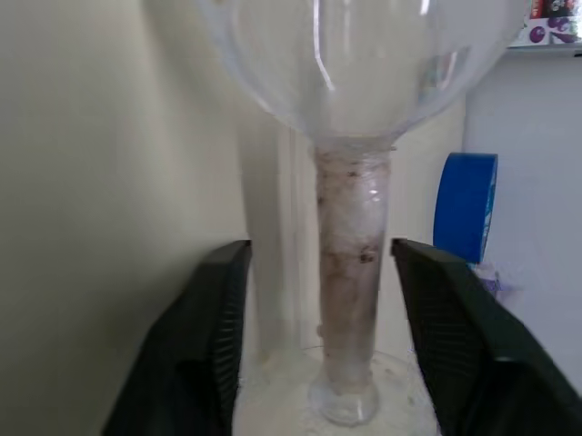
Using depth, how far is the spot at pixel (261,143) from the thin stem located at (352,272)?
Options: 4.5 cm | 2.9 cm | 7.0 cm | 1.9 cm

4.5 cm

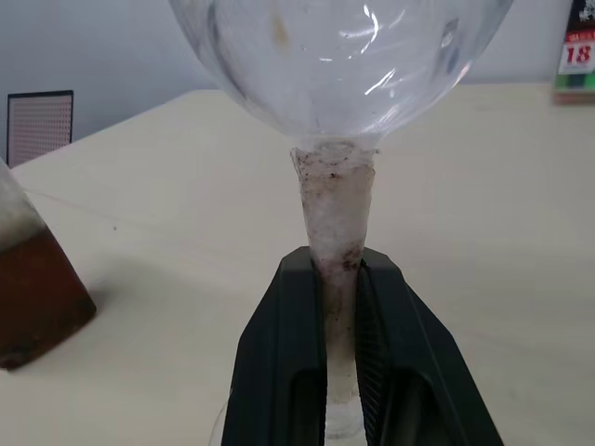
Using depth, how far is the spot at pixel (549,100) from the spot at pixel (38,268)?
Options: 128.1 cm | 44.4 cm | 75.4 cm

44.4 cm

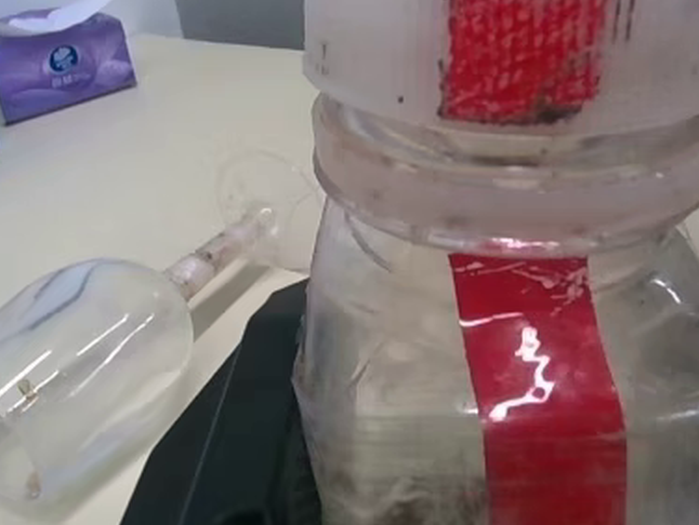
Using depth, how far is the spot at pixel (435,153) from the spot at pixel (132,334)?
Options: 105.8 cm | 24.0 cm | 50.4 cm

24.0 cm

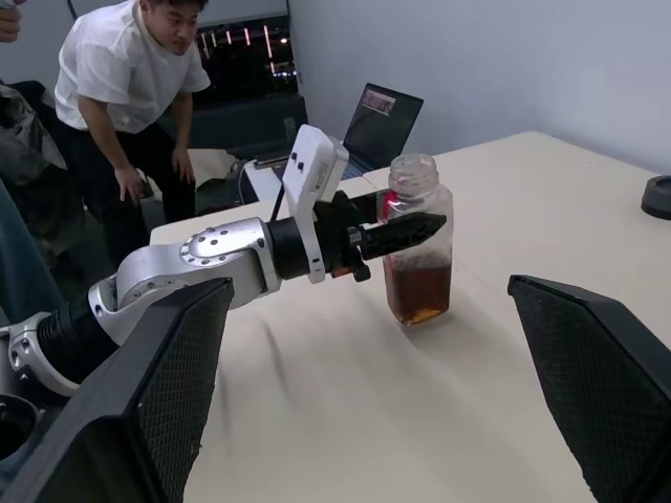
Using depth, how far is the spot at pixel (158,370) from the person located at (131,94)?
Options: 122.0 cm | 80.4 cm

122.0 cm

